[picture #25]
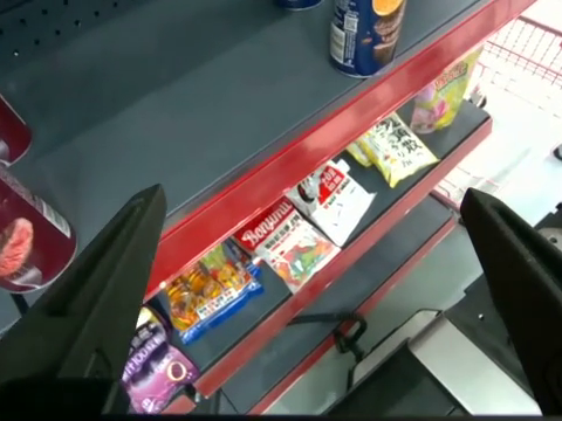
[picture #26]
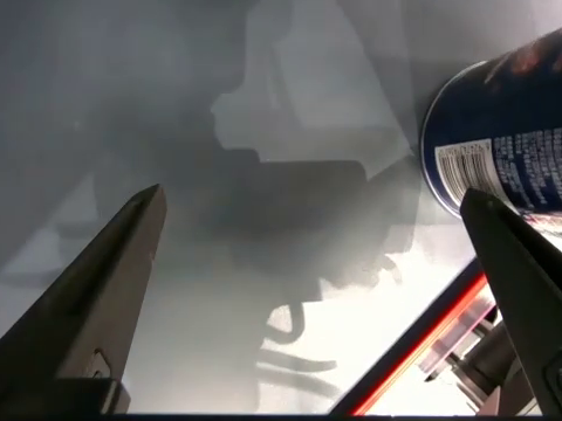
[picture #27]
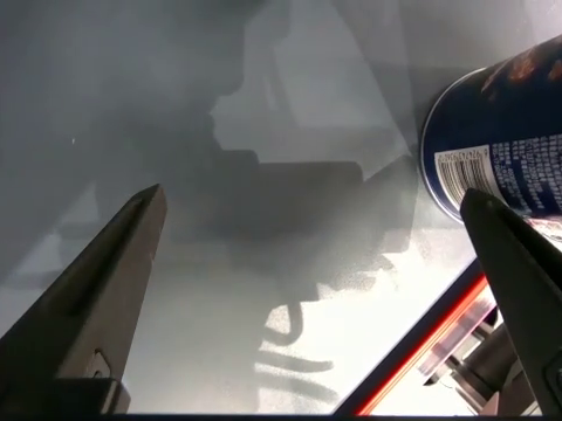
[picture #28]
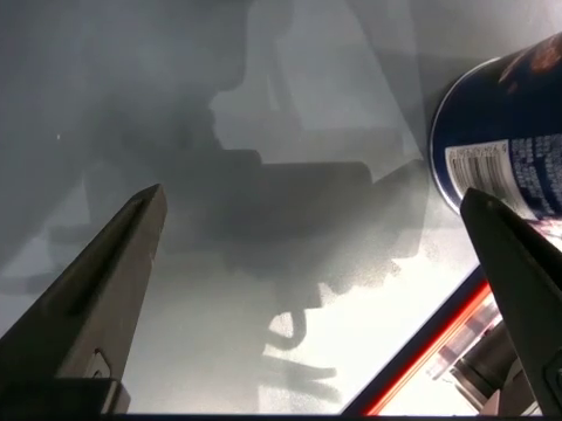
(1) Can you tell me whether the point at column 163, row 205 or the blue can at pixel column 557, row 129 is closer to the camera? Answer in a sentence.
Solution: The blue can at pixel column 557, row 129 is closer.
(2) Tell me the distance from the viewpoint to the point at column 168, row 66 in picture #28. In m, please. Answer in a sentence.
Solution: The point at column 168, row 66 in picture #28 sits about 0.142m away.
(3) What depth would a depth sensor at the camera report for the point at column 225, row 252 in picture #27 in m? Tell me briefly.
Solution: Looks like 0.156m.
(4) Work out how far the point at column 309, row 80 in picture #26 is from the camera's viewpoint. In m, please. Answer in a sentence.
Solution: The camera is 0.151m from the point at column 309, row 80 in picture #26.
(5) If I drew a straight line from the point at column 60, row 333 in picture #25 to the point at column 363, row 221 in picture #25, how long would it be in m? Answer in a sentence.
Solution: It comes to 0.734m.
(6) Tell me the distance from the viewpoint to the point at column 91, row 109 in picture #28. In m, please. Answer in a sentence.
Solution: It's 0.142m away.
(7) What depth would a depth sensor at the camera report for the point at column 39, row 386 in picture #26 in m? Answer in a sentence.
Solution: It's roughly 0.064m from the lens.
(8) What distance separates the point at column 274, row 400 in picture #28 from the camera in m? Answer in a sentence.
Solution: The point at column 274, row 400 in picture #28 sits about 0.155m away.
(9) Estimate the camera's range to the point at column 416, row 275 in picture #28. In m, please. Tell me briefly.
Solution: Maybe 0.154m.
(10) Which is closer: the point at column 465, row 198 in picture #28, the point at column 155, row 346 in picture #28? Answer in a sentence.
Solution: The point at column 465, row 198 in picture #28 is the nearer one.
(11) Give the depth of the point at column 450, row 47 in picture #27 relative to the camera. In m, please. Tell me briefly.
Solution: Roughly 0.154m.
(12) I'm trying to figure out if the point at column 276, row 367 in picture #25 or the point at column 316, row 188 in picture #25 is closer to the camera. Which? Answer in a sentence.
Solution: The point at column 316, row 188 in picture #25 sits closer.
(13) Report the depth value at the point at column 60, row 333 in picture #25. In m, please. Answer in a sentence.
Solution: It's 0.075m away.
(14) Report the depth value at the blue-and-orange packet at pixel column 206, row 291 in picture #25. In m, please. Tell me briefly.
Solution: Approximately 0.681m.
